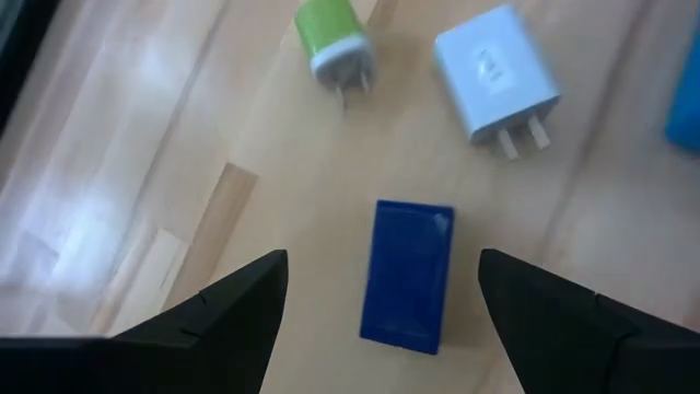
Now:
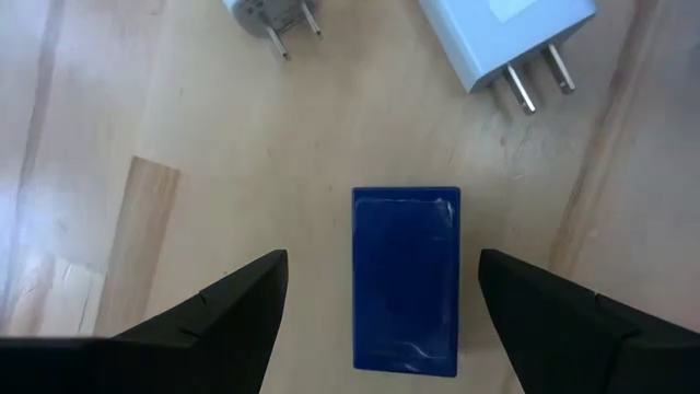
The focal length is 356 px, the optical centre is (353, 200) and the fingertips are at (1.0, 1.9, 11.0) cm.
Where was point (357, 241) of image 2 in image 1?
[375, 239]
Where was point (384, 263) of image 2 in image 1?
[392, 256]
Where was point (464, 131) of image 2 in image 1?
[467, 170]
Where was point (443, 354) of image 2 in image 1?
[428, 334]
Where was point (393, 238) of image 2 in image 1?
[400, 238]
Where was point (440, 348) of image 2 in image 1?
[426, 329]
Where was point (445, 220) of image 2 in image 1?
[440, 230]
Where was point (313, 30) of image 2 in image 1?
[365, 90]
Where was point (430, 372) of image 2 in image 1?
[416, 348]
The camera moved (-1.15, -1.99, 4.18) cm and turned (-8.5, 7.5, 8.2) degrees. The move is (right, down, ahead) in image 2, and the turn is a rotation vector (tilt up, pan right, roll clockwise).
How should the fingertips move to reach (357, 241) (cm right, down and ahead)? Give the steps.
Match in image 1: (375, 239)
Lens distortion: small
Without the rotation = (375, 239) rotated by (8.5, -7.5, -8.2) degrees = (330, 186)
Parallax in y = 186 - 241 = -55 px
Pixels from centre = 186 - 200 = -14 px
Depth = (focal length × move down - pixels from centre × move ahead) / parallax = (356 × (-1.99) - (-14) × 4.18) / (-55) = (-708.44 - (-58.52)) / (-55) = -649.92 / (-55) = 11.8 cm
Right of the camera = (x - centre x) × depth / focal length = (357 - 353) × 11.8 / 356 = 0.1 cm
Down from the camera = (y - centre y) × depth / focal length = (241 - 200) × 11.8 / 356 = 1.4 cm
From the fingertips = (right, down, depth) - fingertips = (0.1, 1.4, 11.8) - (1.0, 1.9, 11.0) = (-0.9, -0.5, 0.8) cm
If I closed now, would that point be between the fingertips? maybe
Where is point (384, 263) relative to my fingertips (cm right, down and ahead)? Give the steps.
Match in image 1: (392, 256)
Lens distortion: small
Without the rotation = (392, 256) rotated by (8.5, -7.5, -8.2) degrees = (349, 200)
Parallax in y = 200 - 263 = -63 px
Pixels from centre = 200 - 200 = 0 px
Depth = (focal length × move down - pixels from centre × move ahead) / parallax = (356 × (-1.99) - 0 × 4.18) / (-63) = (-708.44 - 0) / (-63) = -708.44 / (-63) = 11.2 cm
Right of the camera = (x - centre x) × depth / focal length = (384 - 353) × 11.2 / 356 = 1.0 cm
Down from the camera = (y - centre y) × depth / focal length = (263 - 200) × 11.2 / 356 = 2.0 cm
From the fingertips = (right, down, depth) - fingertips = (1.0, 2.0, 11.2) - (1.0, 1.9, 11.0) = (0.0, 0.1, 0.2) cm
If I closed now, would that point be between the fingertips? yes
